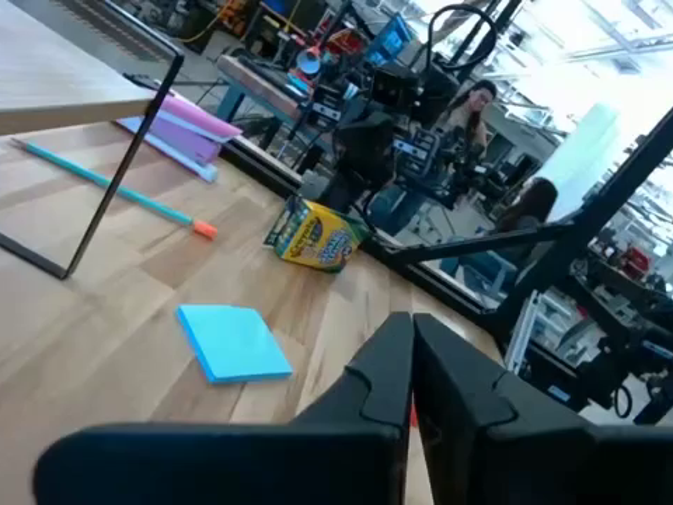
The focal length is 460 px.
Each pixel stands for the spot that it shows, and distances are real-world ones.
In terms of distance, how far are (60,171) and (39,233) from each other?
10.4 cm

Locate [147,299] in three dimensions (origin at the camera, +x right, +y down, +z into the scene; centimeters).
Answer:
(-14.4, 3.6, 36.4)

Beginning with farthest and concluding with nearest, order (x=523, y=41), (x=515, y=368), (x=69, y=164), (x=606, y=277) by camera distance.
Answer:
(x=523, y=41) → (x=606, y=277) → (x=515, y=368) → (x=69, y=164)

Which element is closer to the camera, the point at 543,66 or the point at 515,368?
the point at 515,368

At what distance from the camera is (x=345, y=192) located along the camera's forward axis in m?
0.747

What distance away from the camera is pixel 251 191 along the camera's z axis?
68.8 centimetres

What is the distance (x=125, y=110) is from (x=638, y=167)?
72.3cm

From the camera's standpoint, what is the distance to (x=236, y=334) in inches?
15.15

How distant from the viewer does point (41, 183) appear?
0.407 meters

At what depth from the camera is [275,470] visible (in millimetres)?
35

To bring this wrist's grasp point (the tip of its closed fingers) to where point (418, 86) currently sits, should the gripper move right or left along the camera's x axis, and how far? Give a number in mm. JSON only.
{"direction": "right", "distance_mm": 91}

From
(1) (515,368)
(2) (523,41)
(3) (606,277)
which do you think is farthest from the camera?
(2) (523,41)

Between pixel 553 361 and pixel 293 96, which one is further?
pixel 293 96

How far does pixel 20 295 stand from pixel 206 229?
214 millimetres

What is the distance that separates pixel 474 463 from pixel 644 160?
781 mm

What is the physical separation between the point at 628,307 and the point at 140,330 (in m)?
0.770

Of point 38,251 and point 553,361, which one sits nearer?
point 38,251

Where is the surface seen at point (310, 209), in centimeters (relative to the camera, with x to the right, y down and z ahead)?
(-2.9, -5.0, 53.7)

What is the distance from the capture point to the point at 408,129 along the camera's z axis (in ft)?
2.026

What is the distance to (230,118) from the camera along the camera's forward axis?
6.214ft

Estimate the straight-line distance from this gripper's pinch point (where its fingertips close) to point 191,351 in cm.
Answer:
27.4

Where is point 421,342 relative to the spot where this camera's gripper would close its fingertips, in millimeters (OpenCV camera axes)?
(-4, -3, -21)

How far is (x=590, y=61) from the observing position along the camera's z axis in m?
3.767

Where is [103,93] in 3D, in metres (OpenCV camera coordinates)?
(-0.113, -0.077, 0.231)

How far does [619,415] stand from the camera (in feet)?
2.595

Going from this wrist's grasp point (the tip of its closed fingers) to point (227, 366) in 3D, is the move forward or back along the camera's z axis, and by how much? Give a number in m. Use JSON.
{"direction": "forward", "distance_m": 0.239}

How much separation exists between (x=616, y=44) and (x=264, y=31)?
2.918 m
